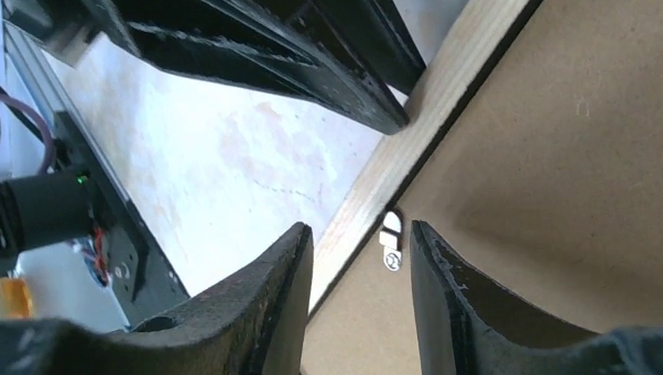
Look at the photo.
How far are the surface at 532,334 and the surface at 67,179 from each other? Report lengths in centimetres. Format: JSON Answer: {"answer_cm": 44.5}
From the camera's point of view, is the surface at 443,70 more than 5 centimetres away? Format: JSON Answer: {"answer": true}
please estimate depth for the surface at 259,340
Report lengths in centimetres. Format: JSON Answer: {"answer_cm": 7.9}
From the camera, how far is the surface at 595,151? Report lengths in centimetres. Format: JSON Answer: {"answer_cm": 11.2}
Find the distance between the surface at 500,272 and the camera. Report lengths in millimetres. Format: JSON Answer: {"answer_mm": 141}
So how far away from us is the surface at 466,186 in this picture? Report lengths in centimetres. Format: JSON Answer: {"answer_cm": 14.3}
